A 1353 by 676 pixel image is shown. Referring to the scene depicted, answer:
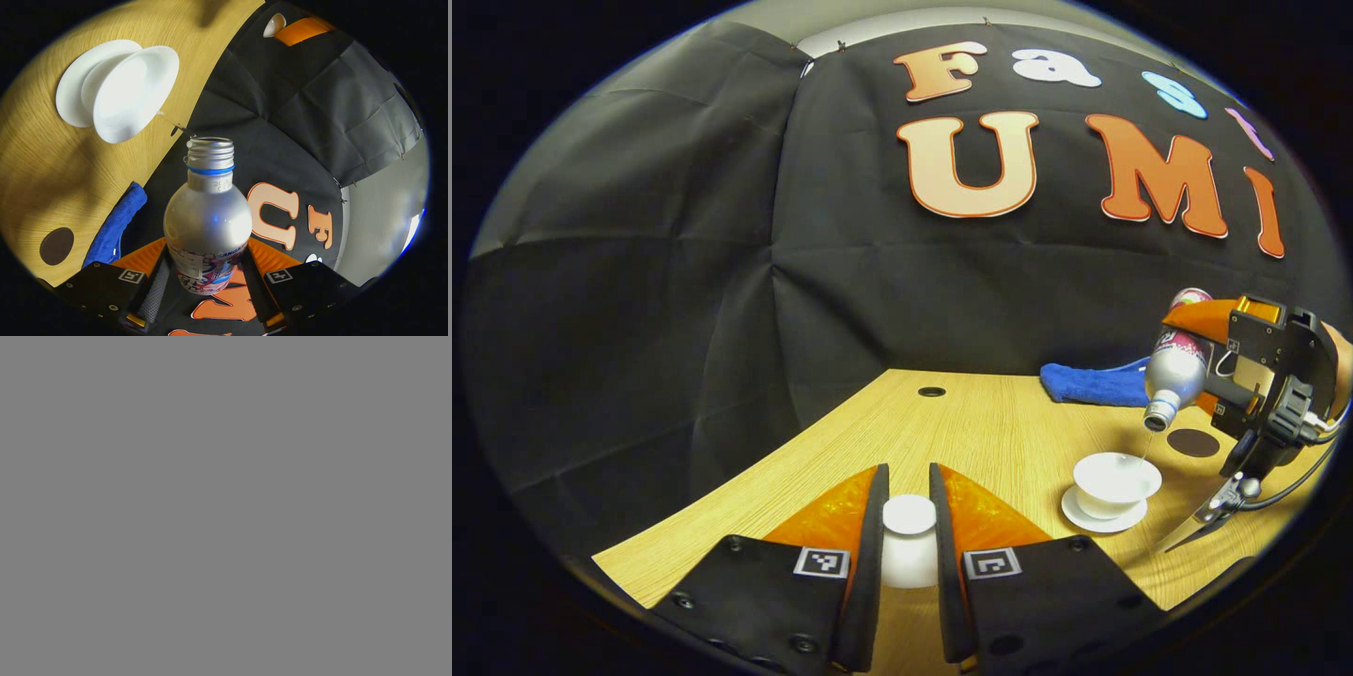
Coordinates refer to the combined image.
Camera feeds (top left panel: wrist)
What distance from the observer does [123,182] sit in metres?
0.257

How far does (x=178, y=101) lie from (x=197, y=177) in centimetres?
37.1

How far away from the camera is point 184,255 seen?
7.9 cm

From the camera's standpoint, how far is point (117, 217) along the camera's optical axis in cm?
24.1

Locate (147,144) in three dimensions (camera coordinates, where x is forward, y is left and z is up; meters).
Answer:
(0.309, 0.173, 0.063)

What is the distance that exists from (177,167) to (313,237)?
0.800 meters

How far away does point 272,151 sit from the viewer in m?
0.729

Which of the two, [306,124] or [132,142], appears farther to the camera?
[306,124]

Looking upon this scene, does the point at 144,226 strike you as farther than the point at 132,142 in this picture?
Yes

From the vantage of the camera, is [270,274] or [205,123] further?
[205,123]

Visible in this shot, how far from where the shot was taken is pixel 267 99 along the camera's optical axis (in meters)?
0.672

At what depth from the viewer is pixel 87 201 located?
14.0 cm

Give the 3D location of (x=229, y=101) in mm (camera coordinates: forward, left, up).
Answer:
(718, -40, 390)

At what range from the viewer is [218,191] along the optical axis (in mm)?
84

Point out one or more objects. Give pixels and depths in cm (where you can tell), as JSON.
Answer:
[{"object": "teacup", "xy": [136, 93]}, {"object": "silver water bottle", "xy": [208, 219]}, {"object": "cloth", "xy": [114, 226], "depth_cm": 23.4}]

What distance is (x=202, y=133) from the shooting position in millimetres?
652

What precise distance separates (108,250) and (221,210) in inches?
14.21
